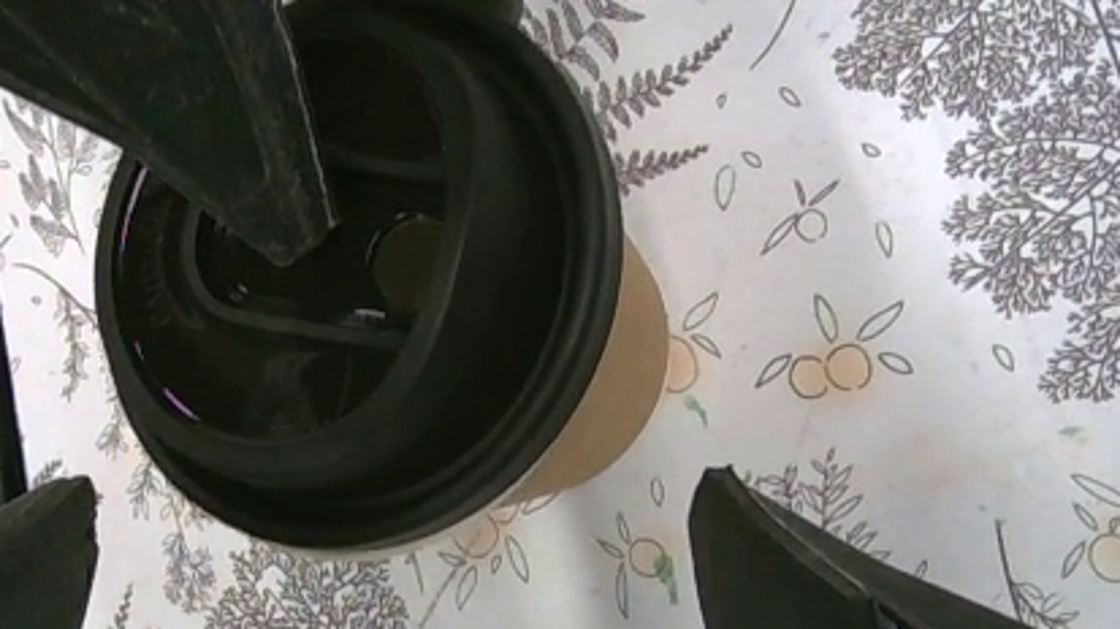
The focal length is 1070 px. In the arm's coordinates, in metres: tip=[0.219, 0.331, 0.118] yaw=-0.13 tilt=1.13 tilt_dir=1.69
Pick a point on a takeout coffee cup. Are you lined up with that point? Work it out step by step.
Takeout coffee cup: pixel (459, 361)
Spot straight below the gripper: (392, 503)
Offset right in the picture ≈ 0.014 m
Offset up in the picture ≈ 0.017 m
Picture right, in the arm's axes = (cos(yaw), sin(yaw)) = (cos(-0.13), sin(-0.13)) = (0.992, -0.130)
Picture up, in the arm's axes = (-sin(yaw), cos(yaw)) = (0.130, 0.992)
Move = offset right · picture right + offset up · picture up = 0.014 · (0.992, -0.130) + 0.017 · (0.130, 0.992) = (0.016, 0.015) m
Goal = tip + move = (0.219, 0.331) + (0.016, 0.015) = (0.235, 0.346) m
Distance to move = √(0.016² + 0.015²) = 0.022 m
Lined up (within 0.02 m)? 0.022 ≥ 0.02, so no
